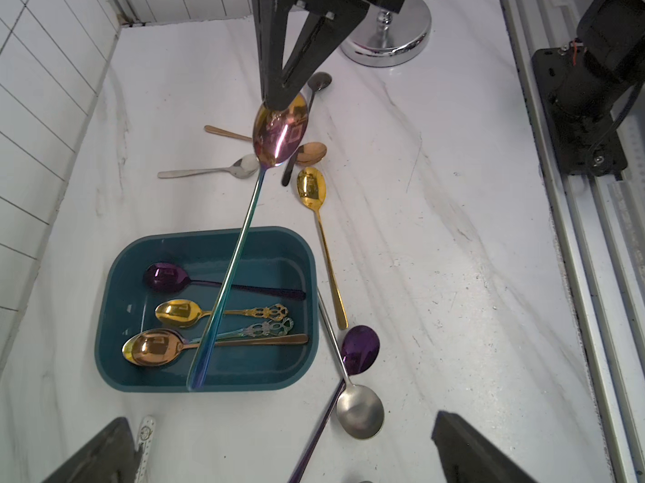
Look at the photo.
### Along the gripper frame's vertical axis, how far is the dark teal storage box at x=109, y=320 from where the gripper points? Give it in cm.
Down: 13.1 cm

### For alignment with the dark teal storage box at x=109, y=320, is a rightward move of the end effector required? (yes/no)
No

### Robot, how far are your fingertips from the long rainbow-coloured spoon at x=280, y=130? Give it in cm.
15.4 cm

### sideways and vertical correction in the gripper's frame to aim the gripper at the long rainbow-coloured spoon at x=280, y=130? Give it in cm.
Right: 0.2 cm / up: 6.6 cm

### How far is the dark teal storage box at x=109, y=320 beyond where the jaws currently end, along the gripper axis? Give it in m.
0.215 m

